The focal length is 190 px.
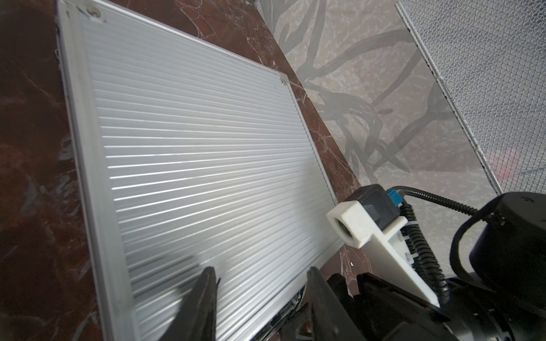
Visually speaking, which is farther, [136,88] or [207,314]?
[136,88]

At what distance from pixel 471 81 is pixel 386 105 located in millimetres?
134

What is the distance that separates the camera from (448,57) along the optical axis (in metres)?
0.34

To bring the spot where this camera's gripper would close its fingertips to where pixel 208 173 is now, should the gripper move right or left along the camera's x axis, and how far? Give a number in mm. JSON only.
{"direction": "left", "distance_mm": 46}

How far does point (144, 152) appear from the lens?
124 mm

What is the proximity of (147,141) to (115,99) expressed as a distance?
0.04 m

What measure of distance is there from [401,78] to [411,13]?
10.2 centimetres

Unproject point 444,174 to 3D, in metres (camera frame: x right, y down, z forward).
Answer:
(0.375, 0.009, 0.414)

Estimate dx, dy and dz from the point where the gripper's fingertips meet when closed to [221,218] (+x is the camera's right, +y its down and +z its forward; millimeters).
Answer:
(-36, -18, 41)

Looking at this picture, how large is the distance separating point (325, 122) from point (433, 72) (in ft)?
0.81

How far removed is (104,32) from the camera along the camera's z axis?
0.453ft

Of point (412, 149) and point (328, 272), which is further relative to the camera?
point (412, 149)

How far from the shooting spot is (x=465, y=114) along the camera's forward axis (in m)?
0.36

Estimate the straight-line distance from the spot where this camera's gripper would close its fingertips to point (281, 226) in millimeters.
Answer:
75

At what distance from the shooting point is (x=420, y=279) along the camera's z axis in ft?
0.46

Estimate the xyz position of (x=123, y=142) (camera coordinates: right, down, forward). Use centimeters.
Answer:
(-9.8, -1.7, 12.7)

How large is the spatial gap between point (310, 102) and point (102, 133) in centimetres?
38.4

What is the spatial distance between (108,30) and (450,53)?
1.612 ft

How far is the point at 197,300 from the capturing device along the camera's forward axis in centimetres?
7.3

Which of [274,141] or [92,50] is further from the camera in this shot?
[274,141]

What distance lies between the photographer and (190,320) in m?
0.07

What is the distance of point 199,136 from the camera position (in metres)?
0.15

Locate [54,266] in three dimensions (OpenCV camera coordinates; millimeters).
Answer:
(-122, 51, 107)

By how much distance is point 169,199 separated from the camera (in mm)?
121

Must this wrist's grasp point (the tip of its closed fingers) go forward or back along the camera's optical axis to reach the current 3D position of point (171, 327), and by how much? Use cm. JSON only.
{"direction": "back", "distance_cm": 3.3}

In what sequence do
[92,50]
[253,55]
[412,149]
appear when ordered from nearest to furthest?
[92,50] < [253,55] < [412,149]

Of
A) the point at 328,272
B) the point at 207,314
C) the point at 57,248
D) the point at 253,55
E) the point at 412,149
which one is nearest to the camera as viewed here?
the point at 207,314
